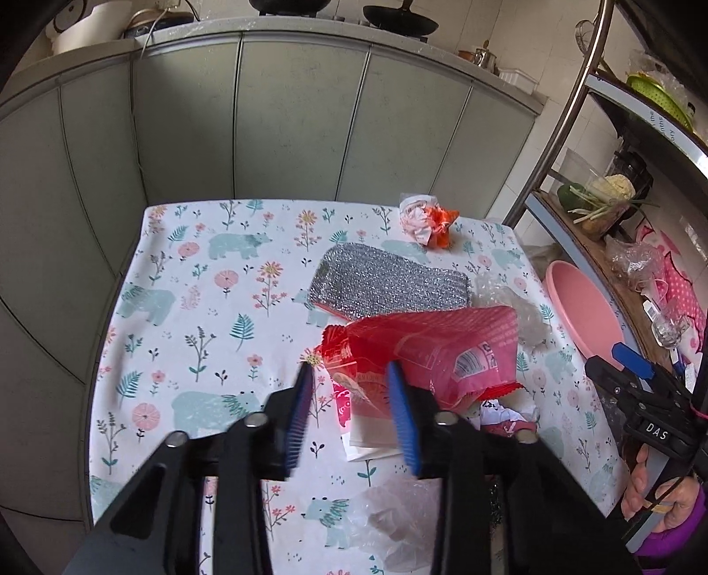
How much farther the silvery scouring cloth at pixel [389, 283] is than the crinkled red snack bag at pixel [434, 349] from the camera: 0.062 m.
In camera coordinates, the bear-and-flower cloth at pixel [199, 287] has a depth of 0.214 m.
The distance between the lens and pixel [380, 376] is 0.122 m.
Pixel [285, 354] is at a depth of 0.196 m.
By my estimate, pixel [258, 357] is 0.190 m from the camera.
